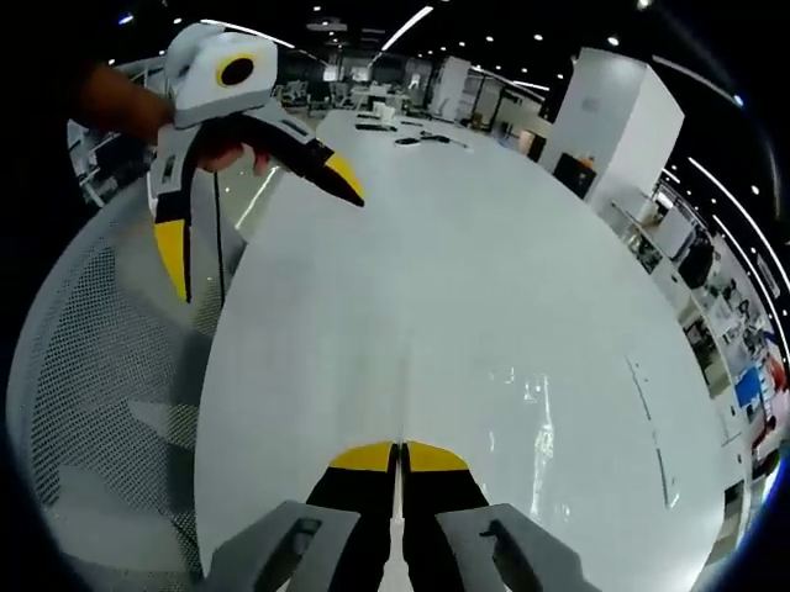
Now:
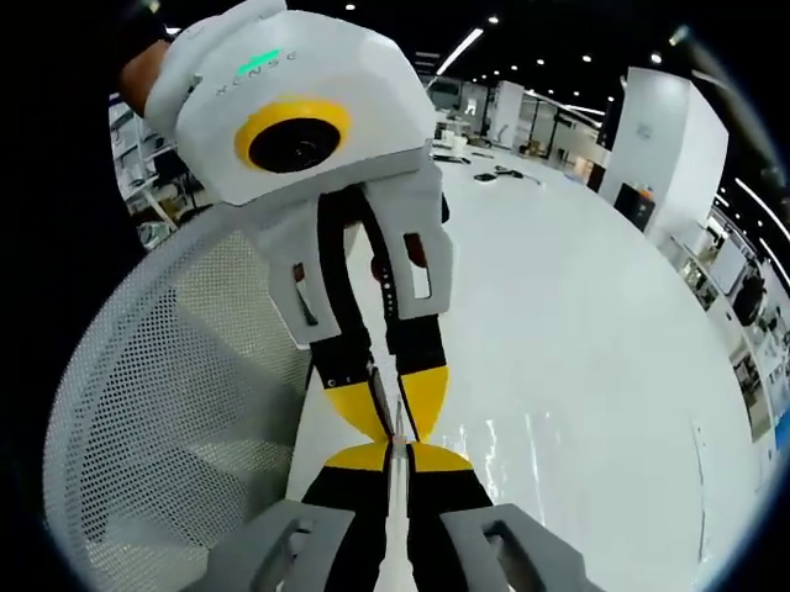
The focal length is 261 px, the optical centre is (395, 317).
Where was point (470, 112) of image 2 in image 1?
[413, 87]
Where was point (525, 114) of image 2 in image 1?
[469, 88]
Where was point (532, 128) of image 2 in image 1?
[476, 102]
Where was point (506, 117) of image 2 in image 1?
[450, 92]
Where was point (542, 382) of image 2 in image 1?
[438, 308]
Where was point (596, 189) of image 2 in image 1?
[536, 158]
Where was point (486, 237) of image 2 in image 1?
[396, 190]
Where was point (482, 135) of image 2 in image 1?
[423, 108]
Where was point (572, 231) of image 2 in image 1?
[492, 186]
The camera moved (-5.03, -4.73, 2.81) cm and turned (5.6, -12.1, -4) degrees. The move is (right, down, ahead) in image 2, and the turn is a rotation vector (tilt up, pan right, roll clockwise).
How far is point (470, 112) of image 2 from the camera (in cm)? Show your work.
Same point in image 1: (413, 87)
Lens distortion: too large to triangulate
Estimated depth ≈ 431.9 cm
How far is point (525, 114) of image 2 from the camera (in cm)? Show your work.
Same point in image 1: (469, 88)
Lens distortion: too large to triangulate
Estimated depth ≈ 381.1 cm
